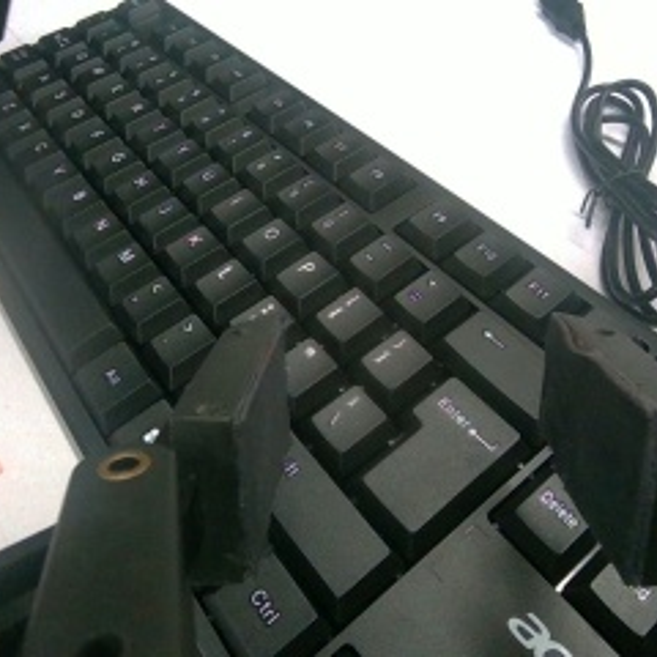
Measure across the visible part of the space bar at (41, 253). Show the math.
Physical span ≈ 1.7 cm
Endpoints: (11, 274), (59, 242)
Span in the image = √((59 - 11)² + (274 - 242)²) = 58 px
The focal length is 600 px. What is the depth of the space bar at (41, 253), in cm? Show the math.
Distance from the camera = focal length × physical span / span in the image = 600 × 1.7 / 58 = 17.6 cm
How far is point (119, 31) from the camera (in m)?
0.27
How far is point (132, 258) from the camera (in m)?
0.18
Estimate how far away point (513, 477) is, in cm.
13.0
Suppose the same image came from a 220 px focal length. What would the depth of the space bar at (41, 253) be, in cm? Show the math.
Distance from the camera = focal length × physical span / span in the image = 220 × 1.7 / 58 = 6.4 cm
